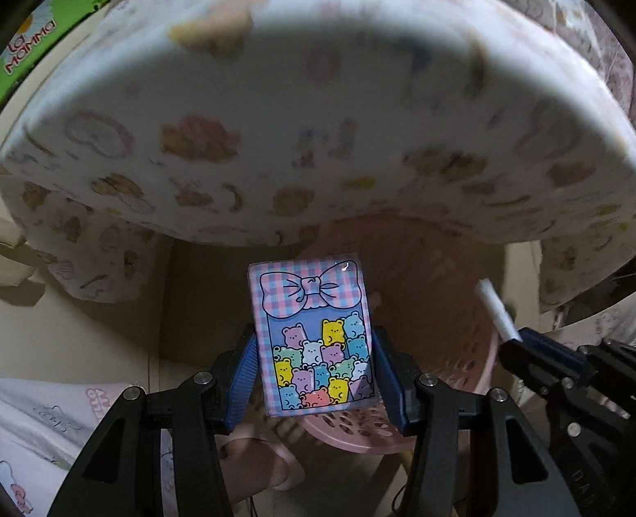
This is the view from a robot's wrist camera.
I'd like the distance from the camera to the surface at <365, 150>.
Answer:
About 3.4 inches
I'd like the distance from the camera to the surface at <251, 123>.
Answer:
About 2.7 inches
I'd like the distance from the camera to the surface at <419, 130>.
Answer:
About 2.8 inches
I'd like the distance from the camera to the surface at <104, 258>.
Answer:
About 7.6 inches
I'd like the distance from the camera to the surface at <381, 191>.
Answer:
About 5.1 inches
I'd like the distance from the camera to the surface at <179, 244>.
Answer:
About 17.8 inches
